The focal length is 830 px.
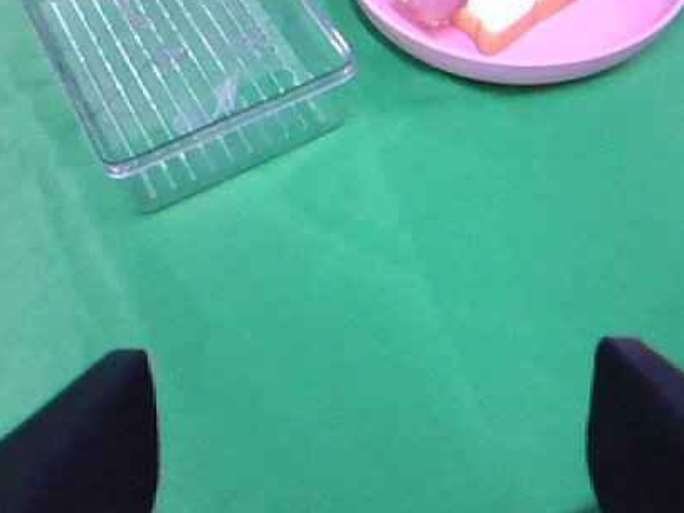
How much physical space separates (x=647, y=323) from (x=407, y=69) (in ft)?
0.63

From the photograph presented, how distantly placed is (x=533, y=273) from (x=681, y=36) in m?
0.19

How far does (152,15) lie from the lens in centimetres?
49.3

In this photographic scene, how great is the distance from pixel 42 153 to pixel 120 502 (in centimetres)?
37.2

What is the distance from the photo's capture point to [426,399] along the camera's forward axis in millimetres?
375

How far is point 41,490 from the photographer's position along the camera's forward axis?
85 mm

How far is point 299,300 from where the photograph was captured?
400mm

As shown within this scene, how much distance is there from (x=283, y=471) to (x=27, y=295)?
0.15 m

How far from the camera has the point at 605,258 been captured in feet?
1.33

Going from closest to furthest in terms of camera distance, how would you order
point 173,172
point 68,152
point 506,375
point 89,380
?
point 89,380, point 506,375, point 173,172, point 68,152

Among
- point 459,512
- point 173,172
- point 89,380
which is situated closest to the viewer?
point 89,380

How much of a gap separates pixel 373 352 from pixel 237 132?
0.413ft

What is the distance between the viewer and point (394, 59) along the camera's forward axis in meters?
0.47

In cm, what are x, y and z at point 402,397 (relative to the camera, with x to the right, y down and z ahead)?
(2.7, 6.2, 37.6)

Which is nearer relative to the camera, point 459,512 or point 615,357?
point 615,357

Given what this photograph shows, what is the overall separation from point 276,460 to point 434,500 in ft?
0.23

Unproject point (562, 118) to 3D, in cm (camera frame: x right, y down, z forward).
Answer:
(12.1, -7.6, 44.8)

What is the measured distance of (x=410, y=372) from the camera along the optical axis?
38.2 cm

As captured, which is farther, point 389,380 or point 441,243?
point 441,243

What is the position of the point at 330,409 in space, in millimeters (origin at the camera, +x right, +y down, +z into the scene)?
(-5, 67, 374)

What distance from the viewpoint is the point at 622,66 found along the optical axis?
1.527 feet

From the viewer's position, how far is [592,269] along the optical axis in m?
0.40

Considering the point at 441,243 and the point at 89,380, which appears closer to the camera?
the point at 89,380
